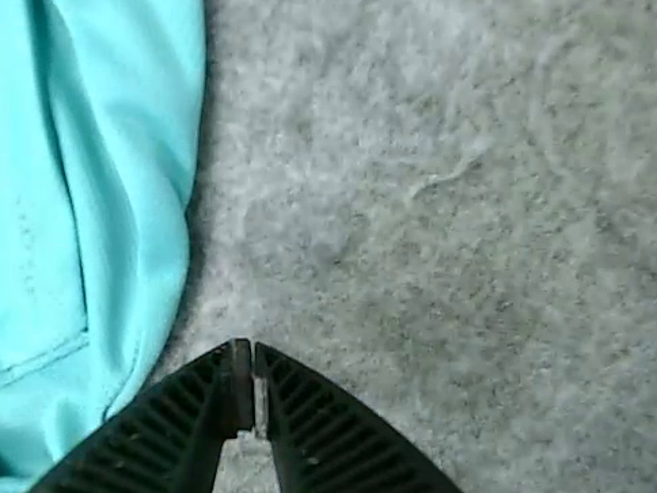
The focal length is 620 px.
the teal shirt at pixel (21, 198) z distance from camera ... 11.7 cm.
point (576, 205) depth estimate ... 13.7 cm.
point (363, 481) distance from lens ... 8.9 cm.
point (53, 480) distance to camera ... 8.6 cm.
